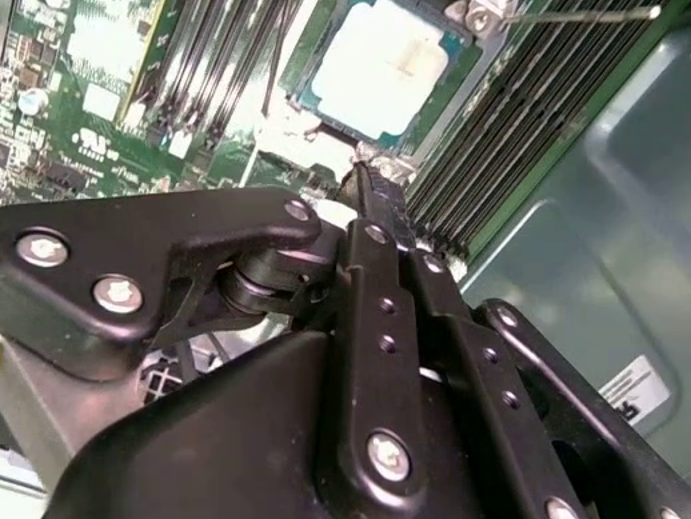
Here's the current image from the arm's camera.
At what distance from the camera does the spot at <183, 255> appear? Answer: The camera sees the spot at <183, 255> at a depth of 8.9 centimeters.
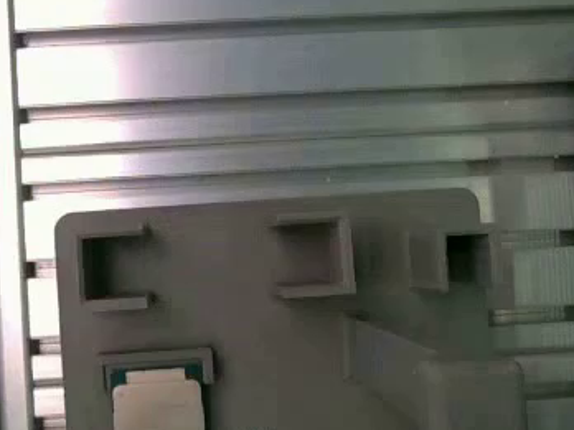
At what distance from the camera does the spot at <114, 165> appear? Answer: The camera sees the spot at <114, 165> at a depth of 35.3 centimeters.
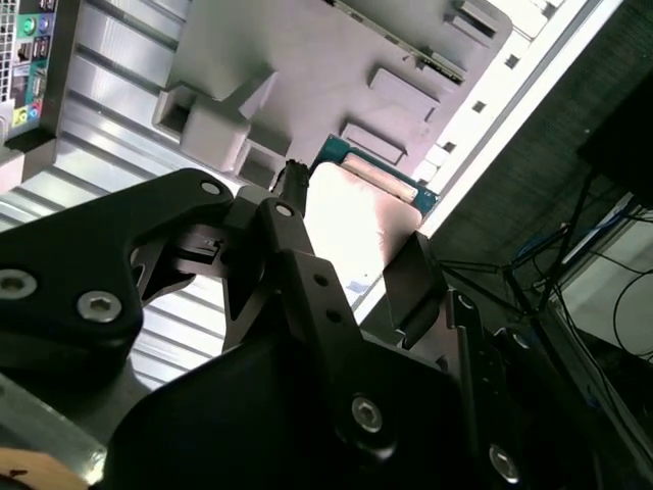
At what distance from the camera does the spot at <259, 349> appear? Answer: The camera sees the spot at <259, 349> at a depth of 7.6 centimeters.
